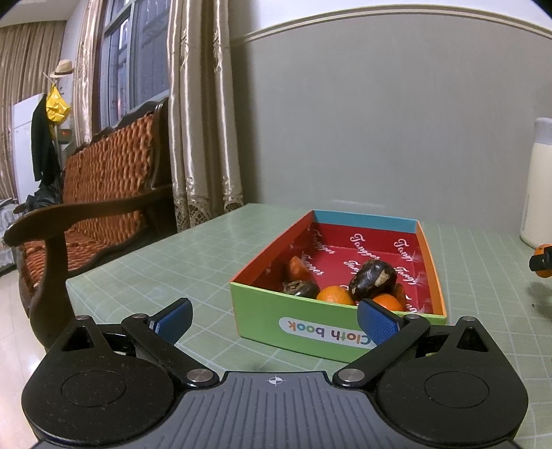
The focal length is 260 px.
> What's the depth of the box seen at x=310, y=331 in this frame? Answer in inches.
Approximately 7.3 inches
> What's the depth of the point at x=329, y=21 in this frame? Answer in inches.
Approximately 19.6 inches
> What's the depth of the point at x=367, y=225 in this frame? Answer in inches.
Approximately 14.7 inches
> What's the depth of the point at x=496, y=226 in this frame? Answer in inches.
Approximately 17.5 inches
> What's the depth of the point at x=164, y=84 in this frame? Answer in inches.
Approximately 44.3 inches
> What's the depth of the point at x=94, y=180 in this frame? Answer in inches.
Approximately 42.3 inches
